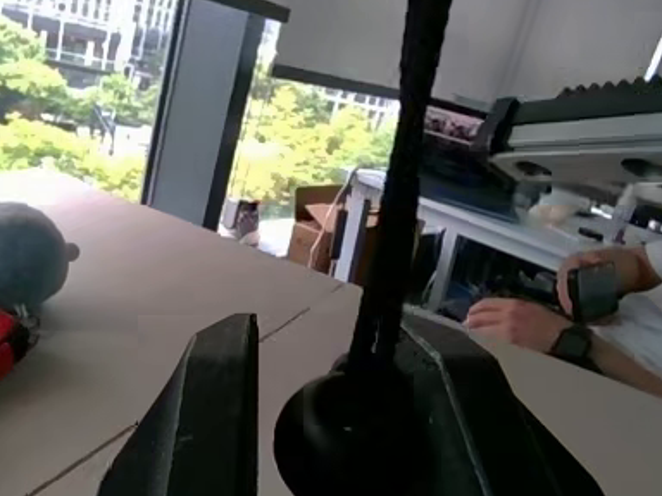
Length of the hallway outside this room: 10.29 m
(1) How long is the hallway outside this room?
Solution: The hallway outside this room is 10.29 m long.
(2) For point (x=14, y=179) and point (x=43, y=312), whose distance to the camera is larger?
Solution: point (x=14, y=179)
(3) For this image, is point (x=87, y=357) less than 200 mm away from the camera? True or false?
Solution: false
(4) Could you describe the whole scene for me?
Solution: The view looks across a light-coloured tabletop, with dark gripper jaws and a black cord close to the camera. A rounded grey-blue object sits at the left, and a person's hands and a wristwatch are visible at the right. Behind the table are large windows showing sunlit trees and buildings, along with cardboard boxes and a cluttered white table.
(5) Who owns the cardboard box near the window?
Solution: Can't tell from the photo.
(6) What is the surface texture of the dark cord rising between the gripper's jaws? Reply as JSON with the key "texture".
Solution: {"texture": "braided or woven"}
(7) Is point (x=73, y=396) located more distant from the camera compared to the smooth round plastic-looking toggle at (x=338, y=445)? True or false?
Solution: true
